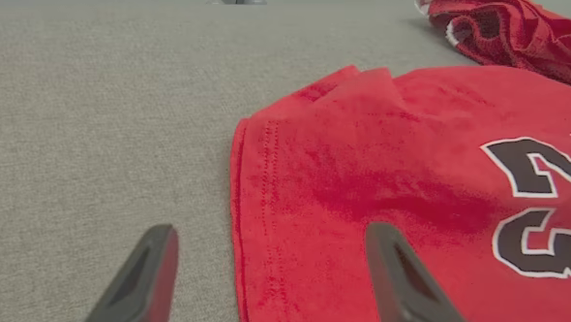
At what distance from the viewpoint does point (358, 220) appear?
0.24 meters

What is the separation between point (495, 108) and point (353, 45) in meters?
0.14

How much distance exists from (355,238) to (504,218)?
0.258ft

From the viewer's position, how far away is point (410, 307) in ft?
0.26

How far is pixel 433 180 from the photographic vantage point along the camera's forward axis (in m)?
0.23

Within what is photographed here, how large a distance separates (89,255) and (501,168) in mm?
200

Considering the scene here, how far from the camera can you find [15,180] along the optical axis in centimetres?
21.8

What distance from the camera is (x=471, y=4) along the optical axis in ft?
1.39

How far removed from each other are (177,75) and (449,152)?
175 millimetres

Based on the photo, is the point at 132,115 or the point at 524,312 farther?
the point at 132,115

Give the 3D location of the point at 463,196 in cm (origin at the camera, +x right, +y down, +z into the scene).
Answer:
(8.6, 1.8, 23.4)

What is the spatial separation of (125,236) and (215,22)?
0.755 ft

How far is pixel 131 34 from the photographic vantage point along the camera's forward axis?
1.150ft

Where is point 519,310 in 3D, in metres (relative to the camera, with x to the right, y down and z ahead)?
(0.111, 0.072, 0.227)

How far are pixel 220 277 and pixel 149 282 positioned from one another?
0.12 metres

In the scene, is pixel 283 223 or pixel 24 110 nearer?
pixel 283 223

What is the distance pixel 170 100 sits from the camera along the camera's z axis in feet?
0.94

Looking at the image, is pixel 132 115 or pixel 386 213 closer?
pixel 386 213

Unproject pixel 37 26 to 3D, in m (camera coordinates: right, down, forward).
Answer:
(-0.175, -0.094, 0.336)

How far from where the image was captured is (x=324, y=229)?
9.05 inches

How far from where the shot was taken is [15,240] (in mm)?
196

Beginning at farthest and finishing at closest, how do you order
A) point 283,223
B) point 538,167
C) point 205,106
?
1. point 205,106
2. point 538,167
3. point 283,223

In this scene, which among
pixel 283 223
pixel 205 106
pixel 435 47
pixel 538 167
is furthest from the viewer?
pixel 435 47
